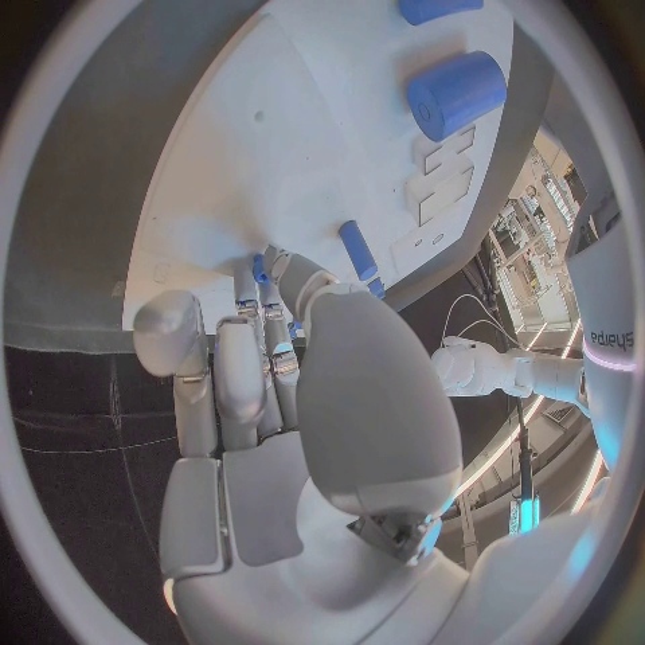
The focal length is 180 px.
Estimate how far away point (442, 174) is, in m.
0.116
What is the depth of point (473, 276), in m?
0.604
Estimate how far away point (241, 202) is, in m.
0.102
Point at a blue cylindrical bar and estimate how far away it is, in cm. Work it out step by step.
Pixel: (352, 238)
Edge pixels: (345, 223), (370, 277)
Size in the image = √((370 − 345)² + (277 − 223)²) = 60 px
Actual size ≈ 4.4 cm
Depth = focal length × actual size ÷ size in the image = 180 × 4.4 ÷ 60 = 13.2 cm
